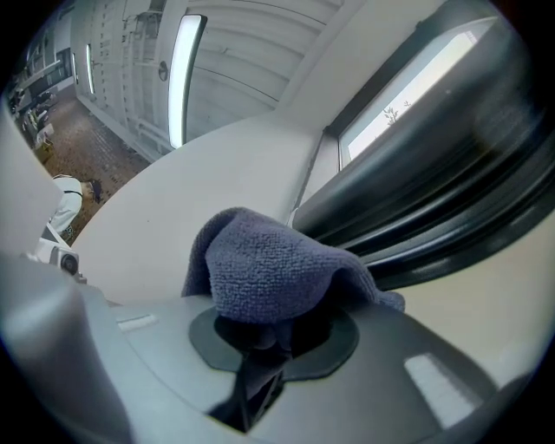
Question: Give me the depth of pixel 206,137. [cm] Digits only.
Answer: 25.8

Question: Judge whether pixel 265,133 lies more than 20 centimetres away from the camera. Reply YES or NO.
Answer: YES

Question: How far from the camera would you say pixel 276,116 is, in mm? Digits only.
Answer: 510

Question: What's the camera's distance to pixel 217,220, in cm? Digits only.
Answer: 7.6

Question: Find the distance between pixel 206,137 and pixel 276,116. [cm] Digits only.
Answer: 40.8

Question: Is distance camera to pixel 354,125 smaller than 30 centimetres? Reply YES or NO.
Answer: NO

